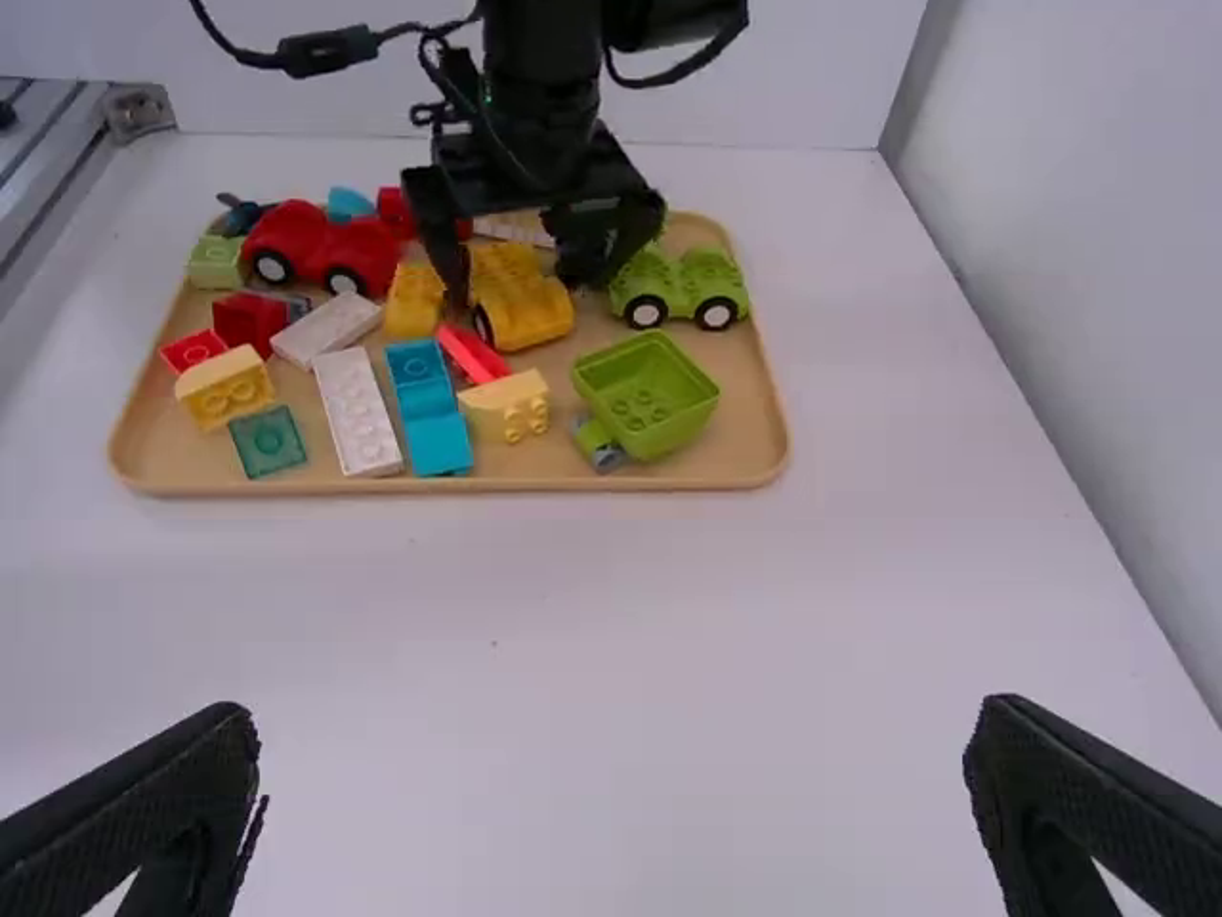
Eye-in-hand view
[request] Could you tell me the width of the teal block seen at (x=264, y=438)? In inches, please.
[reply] 1.2 inches.
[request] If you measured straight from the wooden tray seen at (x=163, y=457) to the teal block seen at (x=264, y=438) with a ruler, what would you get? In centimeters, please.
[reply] 5.7 centimeters.
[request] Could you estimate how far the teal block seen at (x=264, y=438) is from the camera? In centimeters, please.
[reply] 41.1 centimeters.
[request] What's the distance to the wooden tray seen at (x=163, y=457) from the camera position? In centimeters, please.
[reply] 41.0 centimeters.
